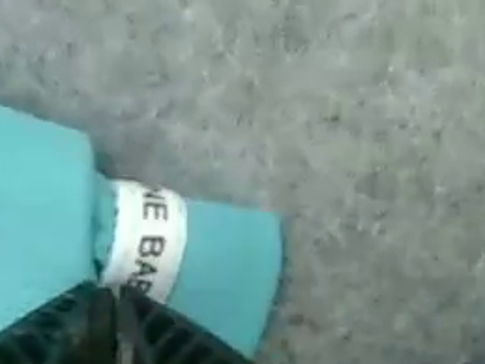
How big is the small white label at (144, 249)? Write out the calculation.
Real size ~ 1.6 cm
Endpoints: (139, 290), (154, 188)
Size in pixels = sqrt((154 - 139)**2 + (290 - 188)**2) = 103 px
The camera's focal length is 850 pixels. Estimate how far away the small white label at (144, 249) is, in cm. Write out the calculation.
Depth = focal length * real size / size in pixels = 850 * 1.6 / 103 = 13.2 cm
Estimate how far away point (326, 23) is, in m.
0.12
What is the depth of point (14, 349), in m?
0.11
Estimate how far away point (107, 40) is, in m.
0.12
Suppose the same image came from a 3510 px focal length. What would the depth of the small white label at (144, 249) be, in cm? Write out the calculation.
Depth = focal length * real size / size in pixels = 3510 * 1.6 / 103 = 54.5 cm
